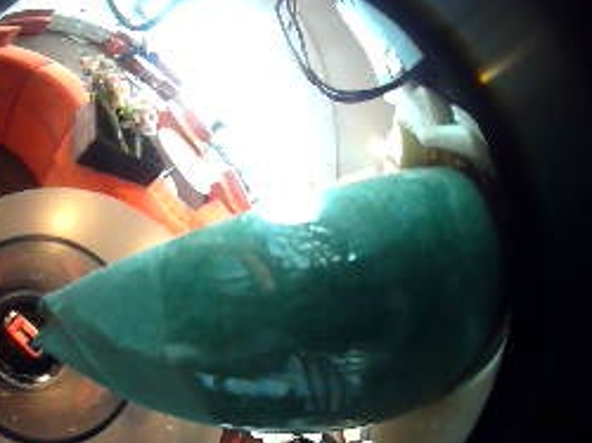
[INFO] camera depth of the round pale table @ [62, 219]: 14.0 cm
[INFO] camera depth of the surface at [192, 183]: 172.7 cm
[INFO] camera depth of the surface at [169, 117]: 239.5 cm
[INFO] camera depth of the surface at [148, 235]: 38.3 cm
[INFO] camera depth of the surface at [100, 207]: 24.9 cm
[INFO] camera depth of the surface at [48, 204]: 11.4 cm
